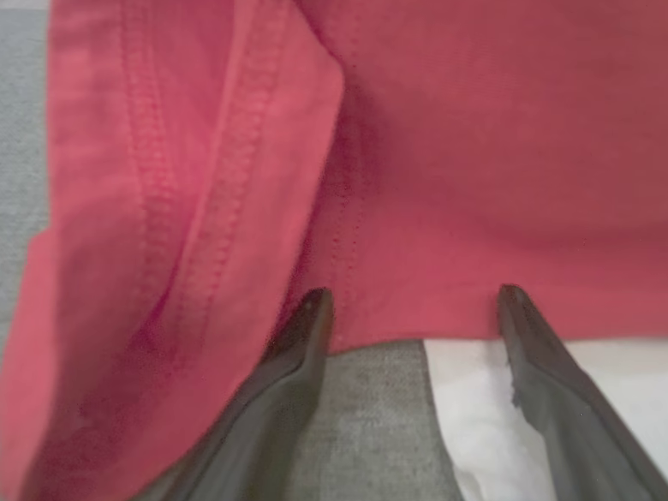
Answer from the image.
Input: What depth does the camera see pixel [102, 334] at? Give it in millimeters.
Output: Estimated at 75 millimeters.
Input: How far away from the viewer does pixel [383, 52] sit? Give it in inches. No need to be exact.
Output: It's about 3 inches away.
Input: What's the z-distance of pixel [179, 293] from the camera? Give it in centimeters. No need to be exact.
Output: Close to 8 centimeters.
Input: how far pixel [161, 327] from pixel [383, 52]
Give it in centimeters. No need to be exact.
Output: It comes to 7 centimeters.
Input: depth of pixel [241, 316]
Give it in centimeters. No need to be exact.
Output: 8 centimeters from the camera.
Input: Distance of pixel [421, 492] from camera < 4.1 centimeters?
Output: No.
